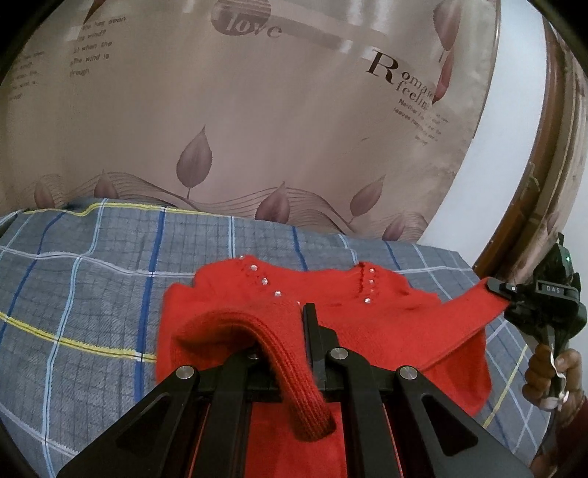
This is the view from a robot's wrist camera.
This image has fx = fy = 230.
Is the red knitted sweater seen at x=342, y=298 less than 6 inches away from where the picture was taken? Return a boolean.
False

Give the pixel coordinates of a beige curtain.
x=257, y=129

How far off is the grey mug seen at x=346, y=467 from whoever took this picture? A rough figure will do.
I'd need a view that shows the grey mug, and this one doesn't.

